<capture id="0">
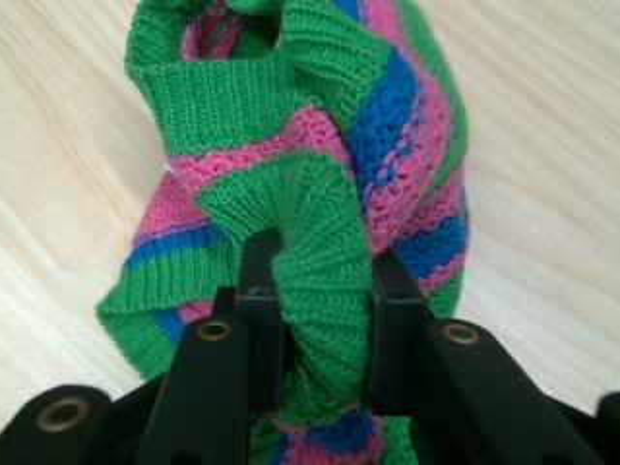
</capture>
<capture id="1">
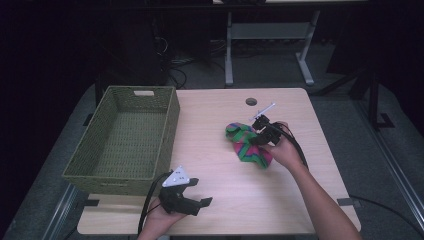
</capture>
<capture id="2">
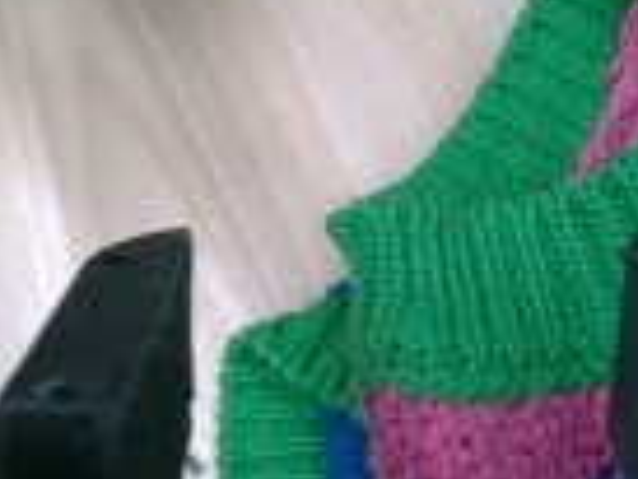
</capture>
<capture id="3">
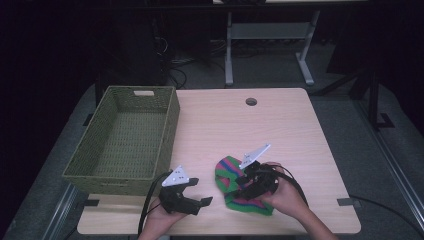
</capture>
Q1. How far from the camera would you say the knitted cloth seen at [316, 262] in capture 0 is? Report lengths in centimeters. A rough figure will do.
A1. 8 cm

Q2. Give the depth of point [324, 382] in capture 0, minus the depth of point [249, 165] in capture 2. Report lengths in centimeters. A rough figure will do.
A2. -11 cm

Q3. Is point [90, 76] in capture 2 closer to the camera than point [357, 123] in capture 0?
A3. No

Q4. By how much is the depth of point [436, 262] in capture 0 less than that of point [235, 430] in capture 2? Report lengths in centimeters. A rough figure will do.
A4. 5 cm

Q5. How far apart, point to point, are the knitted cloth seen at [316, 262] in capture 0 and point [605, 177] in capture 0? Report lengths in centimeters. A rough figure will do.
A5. 14 cm

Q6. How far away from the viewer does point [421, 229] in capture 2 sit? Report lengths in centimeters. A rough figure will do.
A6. 14 cm

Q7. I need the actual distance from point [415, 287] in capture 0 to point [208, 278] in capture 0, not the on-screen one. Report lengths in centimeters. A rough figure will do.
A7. 6 cm

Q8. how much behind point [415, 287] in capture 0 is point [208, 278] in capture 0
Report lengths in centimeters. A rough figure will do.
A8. 3 cm

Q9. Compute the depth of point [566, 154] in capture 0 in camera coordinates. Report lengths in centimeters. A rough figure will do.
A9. 17 cm

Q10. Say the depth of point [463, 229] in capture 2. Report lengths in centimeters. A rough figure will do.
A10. 14 cm

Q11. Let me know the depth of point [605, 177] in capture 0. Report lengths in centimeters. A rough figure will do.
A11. 17 cm

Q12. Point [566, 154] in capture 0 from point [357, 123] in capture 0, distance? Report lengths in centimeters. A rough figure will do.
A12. 12 cm

